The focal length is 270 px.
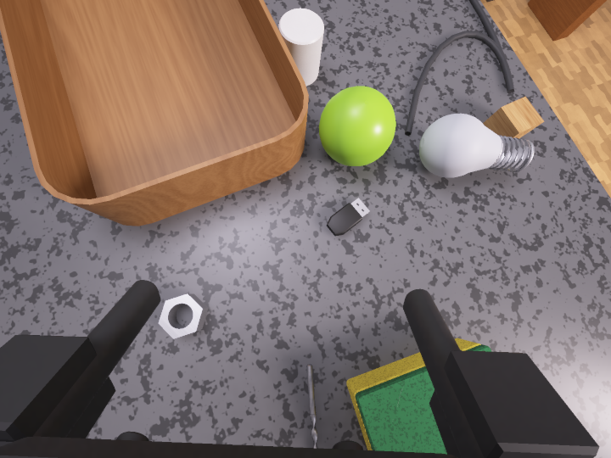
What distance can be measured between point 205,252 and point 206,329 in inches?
2.19

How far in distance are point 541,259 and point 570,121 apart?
51.73 inches

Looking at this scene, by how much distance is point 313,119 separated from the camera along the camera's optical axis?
238 mm

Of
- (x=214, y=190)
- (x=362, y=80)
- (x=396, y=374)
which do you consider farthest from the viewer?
(x=362, y=80)

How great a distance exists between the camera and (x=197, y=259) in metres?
0.205

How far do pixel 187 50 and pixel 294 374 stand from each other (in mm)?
285

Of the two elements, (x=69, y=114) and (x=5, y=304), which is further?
(x=69, y=114)

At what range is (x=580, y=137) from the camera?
107.4 centimetres

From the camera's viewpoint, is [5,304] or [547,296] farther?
[547,296]

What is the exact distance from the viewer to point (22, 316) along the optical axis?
0.620 feet

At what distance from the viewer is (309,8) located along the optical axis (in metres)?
0.267

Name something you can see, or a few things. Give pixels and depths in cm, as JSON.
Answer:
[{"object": "bulb", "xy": [470, 148], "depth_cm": 19.0}, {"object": "cube", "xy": [514, 119], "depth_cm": 21.9}, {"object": "nut", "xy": [171, 315], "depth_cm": 18.7}, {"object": "cylinder", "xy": [303, 41], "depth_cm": 20.2}, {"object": "bin", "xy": [153, 101], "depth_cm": 23.0}, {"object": "ball", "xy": [357, 125], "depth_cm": 17.9}]

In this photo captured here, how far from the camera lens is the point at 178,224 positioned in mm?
210

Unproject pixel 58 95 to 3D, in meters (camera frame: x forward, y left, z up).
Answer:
(0.214, 0.194, 0.105)

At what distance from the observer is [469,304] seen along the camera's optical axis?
0.208 metres

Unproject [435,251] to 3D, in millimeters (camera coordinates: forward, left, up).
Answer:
(217, -104, -18)

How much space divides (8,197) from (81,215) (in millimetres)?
58

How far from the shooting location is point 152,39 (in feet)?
0.803
